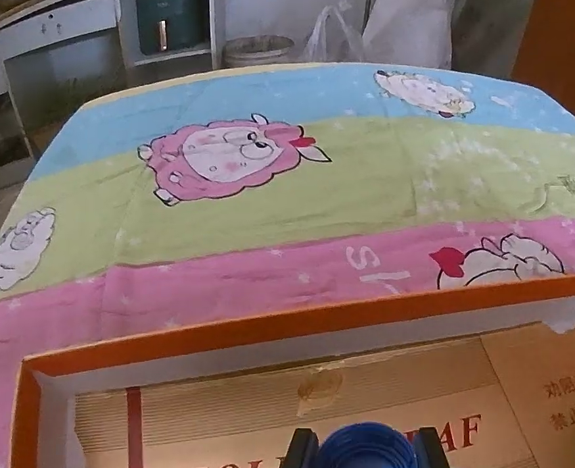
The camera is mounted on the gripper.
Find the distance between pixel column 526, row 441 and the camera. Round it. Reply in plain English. Measured from the camera, pixel column 526, row 441 is 12 centimeters away.
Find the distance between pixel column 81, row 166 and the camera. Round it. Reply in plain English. Measured from the camera, pixel column 81, row 166 is 29 centimeters away.
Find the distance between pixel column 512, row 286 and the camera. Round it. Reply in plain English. Measured from the camera, pixel column 512, row 286 is 14 centimeters away.
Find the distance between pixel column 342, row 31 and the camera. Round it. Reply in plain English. Measured from the camera, pixel column 342, row 31 is 103 centimeters away.
